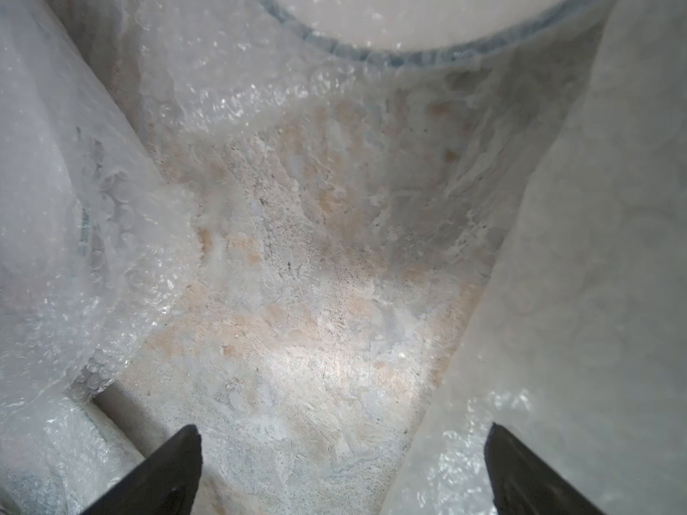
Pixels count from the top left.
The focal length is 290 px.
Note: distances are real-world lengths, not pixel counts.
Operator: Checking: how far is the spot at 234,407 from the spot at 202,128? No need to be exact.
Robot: ~16 cm
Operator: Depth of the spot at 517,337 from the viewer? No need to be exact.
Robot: ~12 cm
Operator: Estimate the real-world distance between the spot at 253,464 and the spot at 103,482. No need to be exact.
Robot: ~13 cm
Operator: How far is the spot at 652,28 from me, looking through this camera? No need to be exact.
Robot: ~9 cm
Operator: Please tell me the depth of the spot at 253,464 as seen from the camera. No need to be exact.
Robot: ~19 cm
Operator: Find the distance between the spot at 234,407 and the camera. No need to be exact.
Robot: ~18 cm
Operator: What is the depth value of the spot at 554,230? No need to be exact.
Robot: ~11 cm
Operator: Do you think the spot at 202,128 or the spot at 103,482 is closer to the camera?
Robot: The spot at 202,128
